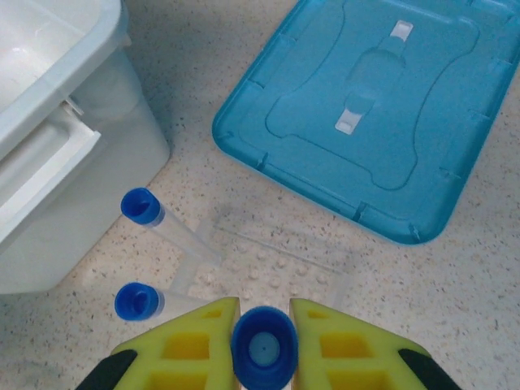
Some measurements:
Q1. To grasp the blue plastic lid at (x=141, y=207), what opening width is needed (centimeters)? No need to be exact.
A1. ~2 centimeters

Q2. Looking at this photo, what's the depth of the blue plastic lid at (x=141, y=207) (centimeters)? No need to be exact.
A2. ~15 centimeters

